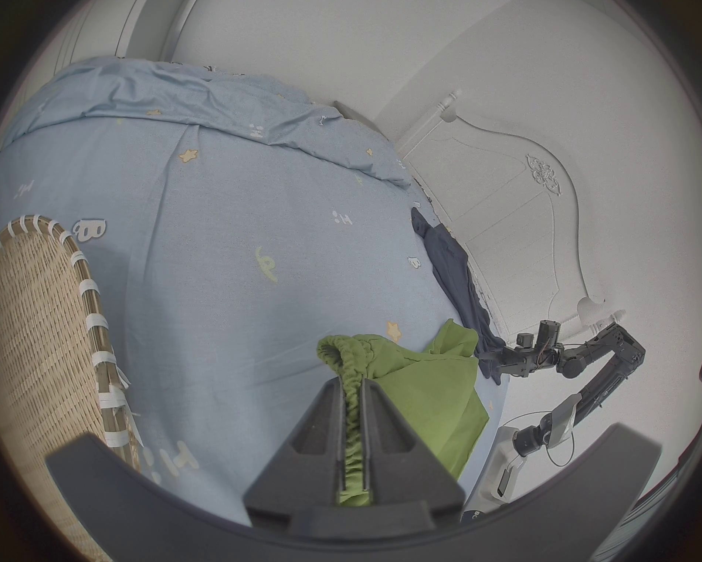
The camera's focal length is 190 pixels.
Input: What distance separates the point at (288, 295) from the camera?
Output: 9.2 in.
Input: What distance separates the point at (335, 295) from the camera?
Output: 11.0 in.
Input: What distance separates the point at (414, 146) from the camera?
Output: 40.0 in.
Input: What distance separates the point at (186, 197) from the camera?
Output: 7.7 in.
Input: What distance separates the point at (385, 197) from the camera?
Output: 23.0 in.
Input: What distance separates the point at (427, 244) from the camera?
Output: 23.3 in.
